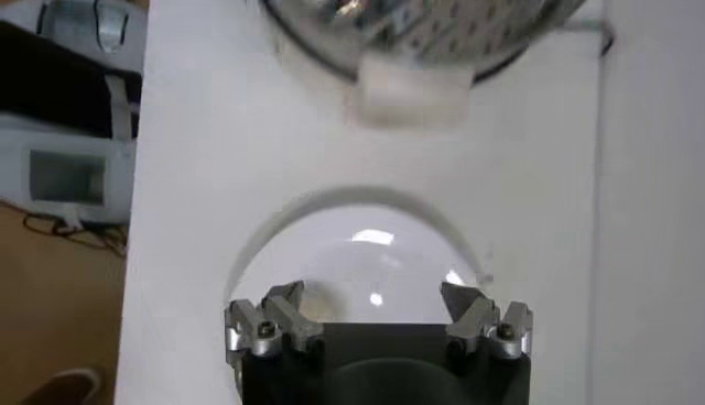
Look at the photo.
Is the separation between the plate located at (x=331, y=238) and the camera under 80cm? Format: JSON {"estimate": true}
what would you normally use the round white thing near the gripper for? serving or holding food
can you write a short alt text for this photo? an open robot gripper over a shiny white dish on a white table, with a metal container with holes at the top.
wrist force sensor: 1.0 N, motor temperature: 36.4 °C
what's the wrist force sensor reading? 1.0 N
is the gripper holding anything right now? no, its jaws are open and empty
